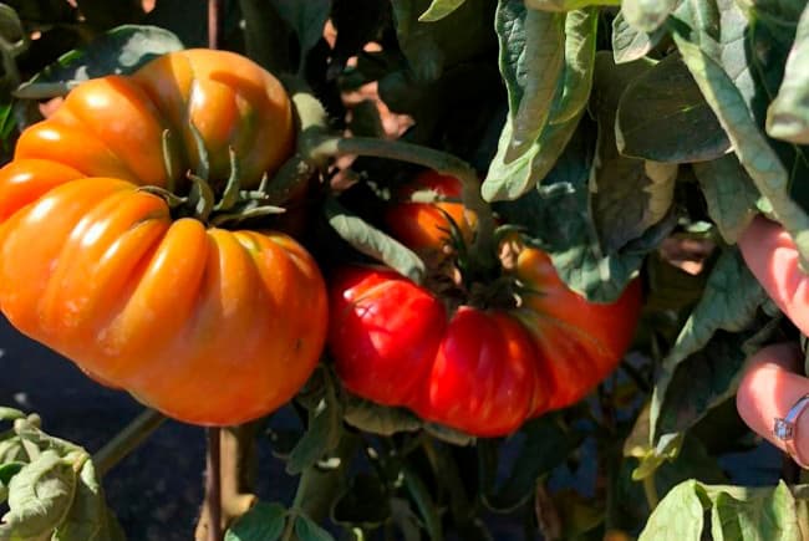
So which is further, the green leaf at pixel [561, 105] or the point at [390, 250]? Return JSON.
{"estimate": "point at [390, 250]"}
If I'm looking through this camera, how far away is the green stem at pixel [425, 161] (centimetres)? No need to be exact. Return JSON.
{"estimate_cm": 50}
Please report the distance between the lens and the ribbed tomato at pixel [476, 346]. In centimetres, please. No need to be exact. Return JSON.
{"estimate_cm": 52}
